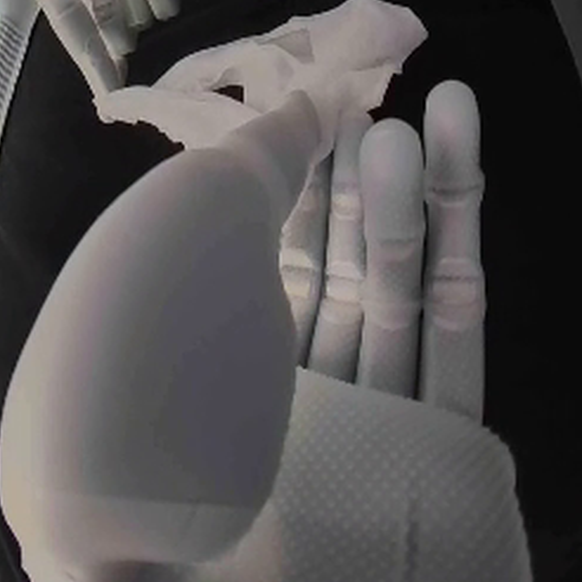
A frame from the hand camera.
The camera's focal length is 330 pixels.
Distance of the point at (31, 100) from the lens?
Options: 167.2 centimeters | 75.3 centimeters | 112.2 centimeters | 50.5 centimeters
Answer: 75.3 centimeters
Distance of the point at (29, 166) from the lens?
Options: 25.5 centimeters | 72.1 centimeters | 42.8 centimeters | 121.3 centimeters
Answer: 72.1 centimeters
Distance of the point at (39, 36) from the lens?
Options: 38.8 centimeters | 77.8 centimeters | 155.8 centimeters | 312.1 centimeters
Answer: 77.8 centimeters
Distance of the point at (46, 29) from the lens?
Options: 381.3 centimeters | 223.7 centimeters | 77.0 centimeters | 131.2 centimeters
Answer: 77.0 centimeters
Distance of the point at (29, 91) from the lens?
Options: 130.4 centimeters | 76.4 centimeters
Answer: 76.4 centimeters
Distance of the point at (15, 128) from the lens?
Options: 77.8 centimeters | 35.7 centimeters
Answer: 77.8 centimeters
